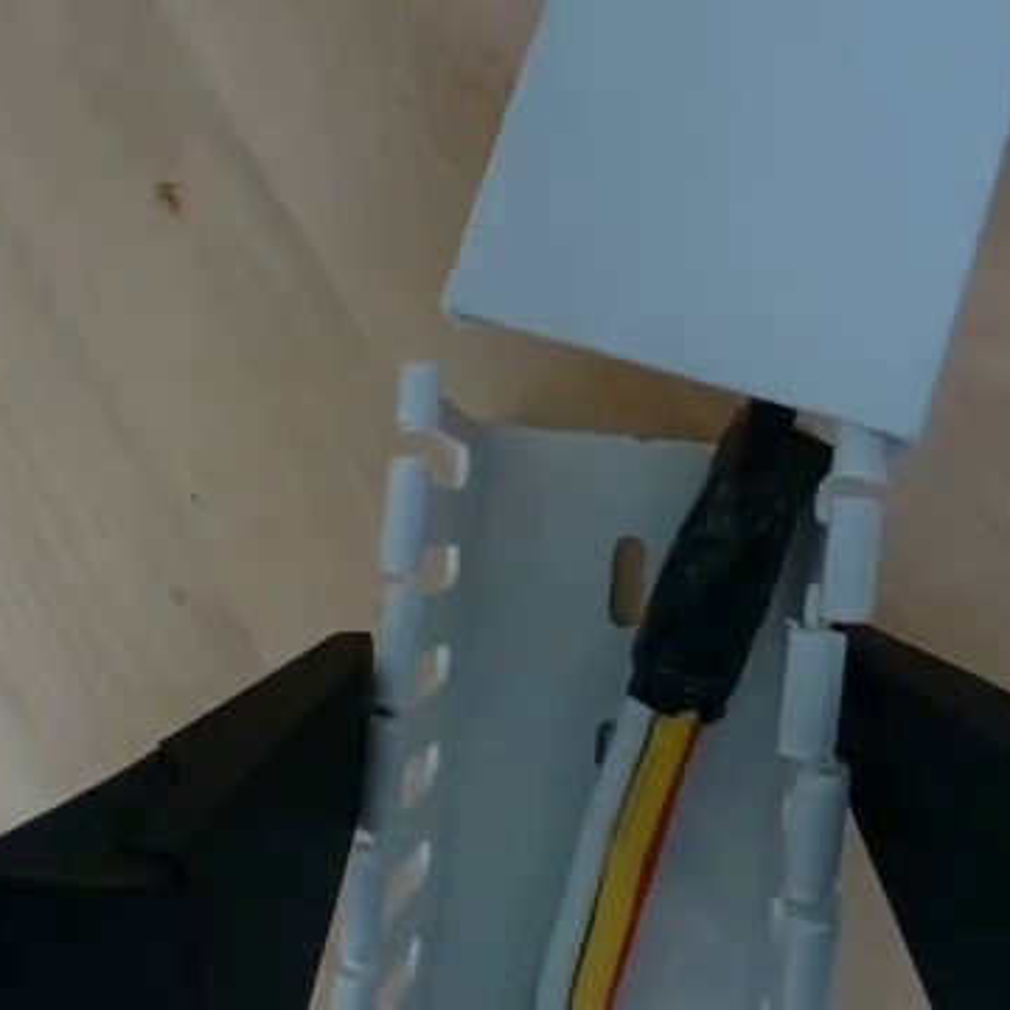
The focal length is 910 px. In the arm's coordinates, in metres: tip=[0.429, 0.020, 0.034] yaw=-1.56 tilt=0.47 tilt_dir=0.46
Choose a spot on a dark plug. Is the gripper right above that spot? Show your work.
Dark plug: pixel (714, 562)
Where the gripper would land: (615, 658)
Offset right in the image: about 0.014 m
Offset up in the image: about 0.013 m
Image right, in the arm's axes = (cos(yaw), sin(yaw)) = (cos(-1.56), sin(-1.56)) = (0.011, -1.000)
Image up, in the arm's axes = (-sin(yaw), cos(yaw)) = (1.000, 0.011)
Move = offset right * image right + offset up * image up = 0.014 * (0.011, -1.000) + 0.013 * (1.000, 0.011) = (0.013, -0.014) m
Target = tip + move = (0.429, 0.020) + (0.013, -0.014) = (0.442, 0.006) m
Distance to move = sqrt(0.013^2 + (-0.014)^2) = 0.019 m
Lined up (within 0.02 m)? 0.019 < 0.02, so yes
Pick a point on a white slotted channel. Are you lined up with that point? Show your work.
White slotted channel: pixel (534, 646)
Where the gripper would land: (615, 658)
Offset right in the image: about -0.011 m
Offset up in the image: about 0.002 m
Image right, in the arm's axes = (cos(yaw), sin(yaw)) = (cos(-1.56), sin(-1.56)) = (0.011, -1.000)
Image up, in the arm's axes = (-sin(yaw), cos(yaw)) = (1.000, 0.011)
Move = offset right * image right + offset up * image up = -0.011 * (0.011, -1.000) + 0.002 * (1.000, 0.011) = (0.002, 0.011) m
Target = tip + move = (0.429, 0.020) + (0.002, 0.011) = (0.431, 0.031) m
Distance to move = sqrt(0.002^2 + 0.011^2) = 0.011 m
Lined up (within 0.02 m)? 0.011 < 0.02, so yes
